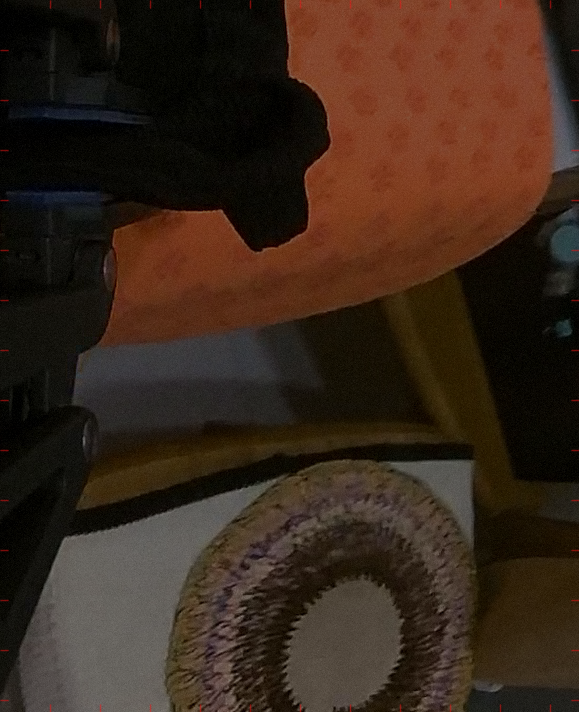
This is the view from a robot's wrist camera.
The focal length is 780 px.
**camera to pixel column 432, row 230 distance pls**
30.4 centimeters

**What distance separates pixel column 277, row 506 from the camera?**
65.3 centimeters

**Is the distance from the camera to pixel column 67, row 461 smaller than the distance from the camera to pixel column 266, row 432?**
Yes

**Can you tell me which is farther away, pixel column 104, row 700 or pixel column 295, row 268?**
Pixel column 104, row 700

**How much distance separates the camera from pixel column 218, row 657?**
61.4 centimeters

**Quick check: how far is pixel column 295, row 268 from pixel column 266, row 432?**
43.2 centimeters

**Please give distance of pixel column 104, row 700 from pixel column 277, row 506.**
21.9 centimeters

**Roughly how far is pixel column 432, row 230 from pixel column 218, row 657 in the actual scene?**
44.7 centimeters

